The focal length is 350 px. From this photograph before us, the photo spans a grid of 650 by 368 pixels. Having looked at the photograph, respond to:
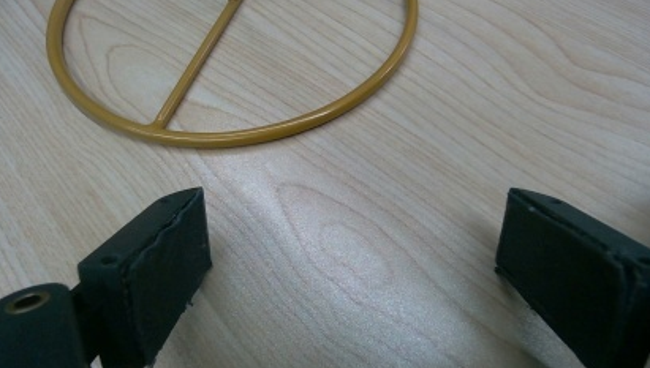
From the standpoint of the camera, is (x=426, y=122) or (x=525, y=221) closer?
(x=525, y=221)

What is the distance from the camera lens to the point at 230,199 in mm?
108

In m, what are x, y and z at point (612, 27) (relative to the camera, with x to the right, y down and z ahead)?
(0.124, -0.068, 0.148)

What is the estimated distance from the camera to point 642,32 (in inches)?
5.75

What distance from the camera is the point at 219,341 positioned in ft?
0.292

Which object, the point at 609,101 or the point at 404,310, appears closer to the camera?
the point at 404,310

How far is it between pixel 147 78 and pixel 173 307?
0.099 m

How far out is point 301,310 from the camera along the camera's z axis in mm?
93

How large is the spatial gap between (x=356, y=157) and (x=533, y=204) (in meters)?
0.056

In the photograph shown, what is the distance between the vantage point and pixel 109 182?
11.1 centimetres

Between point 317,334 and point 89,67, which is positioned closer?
point 317,334

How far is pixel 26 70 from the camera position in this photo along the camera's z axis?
13.5 cm

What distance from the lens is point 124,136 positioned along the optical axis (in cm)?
12.0

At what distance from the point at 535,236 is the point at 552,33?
11.7 cm

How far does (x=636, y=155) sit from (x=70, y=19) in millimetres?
229

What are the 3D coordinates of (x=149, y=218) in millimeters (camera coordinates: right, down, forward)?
(-36, 7, 70)

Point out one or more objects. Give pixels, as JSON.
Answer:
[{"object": "base ring", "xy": [226, 135]}]

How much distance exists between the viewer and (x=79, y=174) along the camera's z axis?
11.3 centimetres
